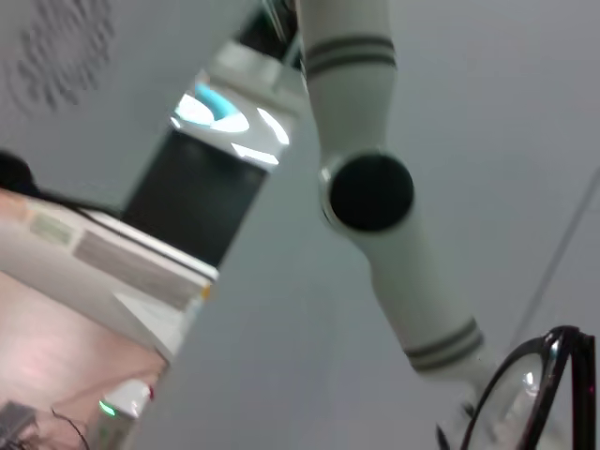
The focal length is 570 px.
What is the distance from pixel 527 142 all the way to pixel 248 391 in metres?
0.48

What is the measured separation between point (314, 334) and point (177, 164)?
6.793 ft

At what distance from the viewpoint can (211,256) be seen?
258.7cm

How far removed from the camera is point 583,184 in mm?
726

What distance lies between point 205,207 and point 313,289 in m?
1.95

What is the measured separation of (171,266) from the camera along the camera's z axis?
258.7 centimetres

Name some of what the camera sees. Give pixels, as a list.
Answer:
- black glasses (548, 366)

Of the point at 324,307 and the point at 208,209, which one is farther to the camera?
the point at 208,209

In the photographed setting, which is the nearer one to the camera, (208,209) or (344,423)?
(344,423)

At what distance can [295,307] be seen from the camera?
734 millimetres

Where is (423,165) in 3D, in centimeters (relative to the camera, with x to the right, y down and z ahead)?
(15.5, -8.1, 75.5)

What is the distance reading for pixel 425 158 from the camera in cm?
75.6

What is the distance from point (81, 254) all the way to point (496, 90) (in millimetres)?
2317

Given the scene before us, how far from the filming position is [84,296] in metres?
2.60

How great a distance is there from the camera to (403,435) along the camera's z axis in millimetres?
707

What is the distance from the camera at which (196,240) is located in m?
2.60

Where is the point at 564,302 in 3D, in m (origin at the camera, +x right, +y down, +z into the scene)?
(0.322, 0.094, 0.714)
